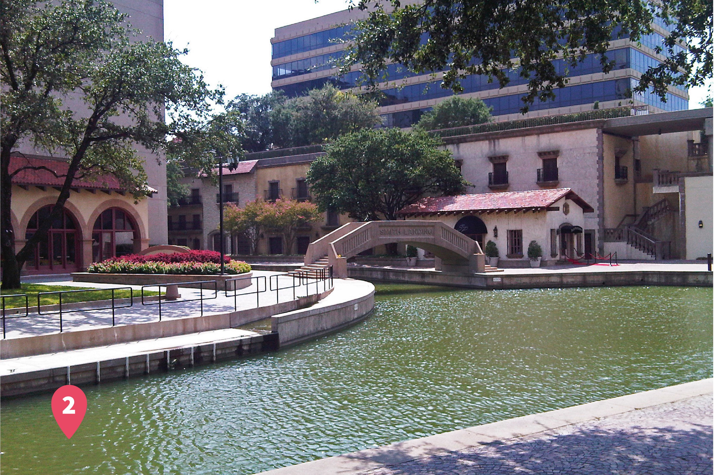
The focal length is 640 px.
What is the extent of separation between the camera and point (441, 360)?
15734mm

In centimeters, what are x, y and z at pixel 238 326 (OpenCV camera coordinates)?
(-326, 246, 1766)

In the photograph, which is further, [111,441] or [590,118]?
[590,118]

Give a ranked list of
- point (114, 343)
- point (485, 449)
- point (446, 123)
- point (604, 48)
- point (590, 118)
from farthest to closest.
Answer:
1. point (446, 123)
2. point (590, 118)
3. point (114, 343)
4. point (604, 48)
5. point (485, 449)

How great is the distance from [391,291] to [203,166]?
42.7 ft

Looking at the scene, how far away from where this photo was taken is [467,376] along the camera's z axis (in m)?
13.9

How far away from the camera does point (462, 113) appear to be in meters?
57.4

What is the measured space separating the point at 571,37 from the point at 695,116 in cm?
3181

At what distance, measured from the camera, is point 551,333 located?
62.6 feet

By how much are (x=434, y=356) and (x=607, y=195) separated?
30281mm

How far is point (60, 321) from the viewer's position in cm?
1495

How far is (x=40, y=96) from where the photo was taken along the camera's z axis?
1903 centimetres

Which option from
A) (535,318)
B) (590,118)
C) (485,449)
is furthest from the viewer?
(590,118)

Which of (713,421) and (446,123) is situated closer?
(713,421)

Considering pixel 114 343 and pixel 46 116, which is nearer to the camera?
pixel 114 343

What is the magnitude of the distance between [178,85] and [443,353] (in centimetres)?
1308

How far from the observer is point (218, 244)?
5959 centimetres

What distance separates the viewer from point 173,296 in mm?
19922

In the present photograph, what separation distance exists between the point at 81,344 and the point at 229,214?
3835 cm

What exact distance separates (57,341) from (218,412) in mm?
4861

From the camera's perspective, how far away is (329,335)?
63.5 ft

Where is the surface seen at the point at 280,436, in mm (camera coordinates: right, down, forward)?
(-1190, 3121, 10031)

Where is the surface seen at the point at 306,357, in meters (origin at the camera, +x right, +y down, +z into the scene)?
(-1.26, 3.02, 16.09)
